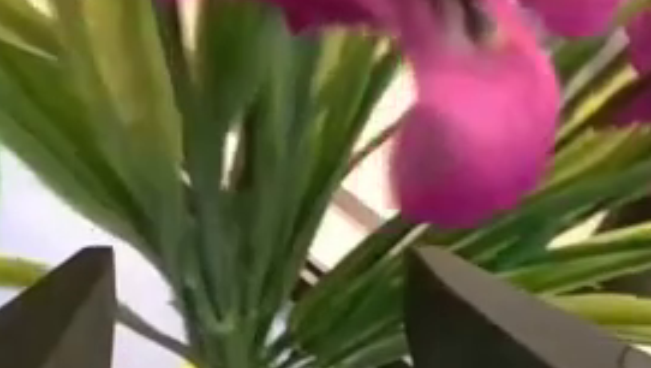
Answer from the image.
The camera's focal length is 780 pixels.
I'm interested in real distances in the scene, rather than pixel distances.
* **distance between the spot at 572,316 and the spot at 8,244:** 351 millimeters
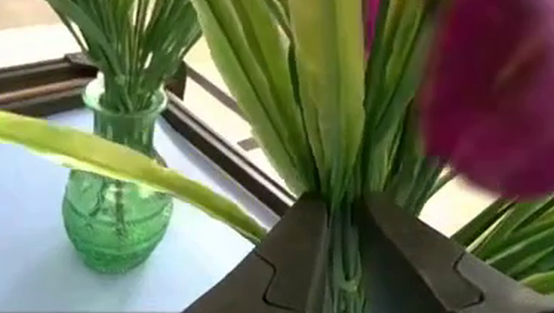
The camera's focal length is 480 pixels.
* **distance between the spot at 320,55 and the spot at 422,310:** 52 millimeters
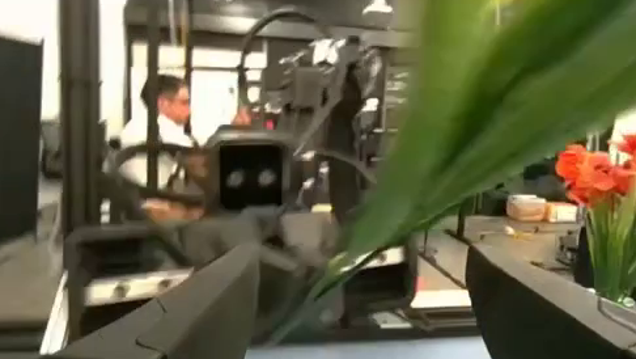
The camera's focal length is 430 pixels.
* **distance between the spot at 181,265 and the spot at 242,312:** 136 millimeters
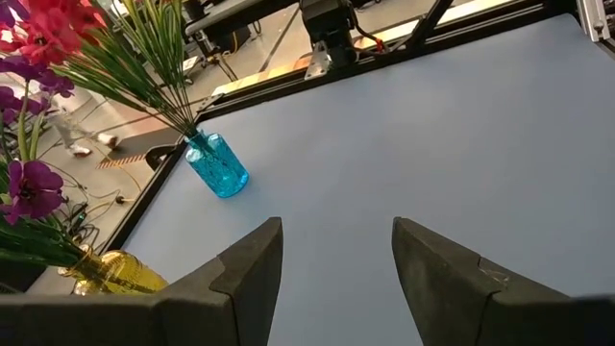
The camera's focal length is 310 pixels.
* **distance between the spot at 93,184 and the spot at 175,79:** 3106 millimeters
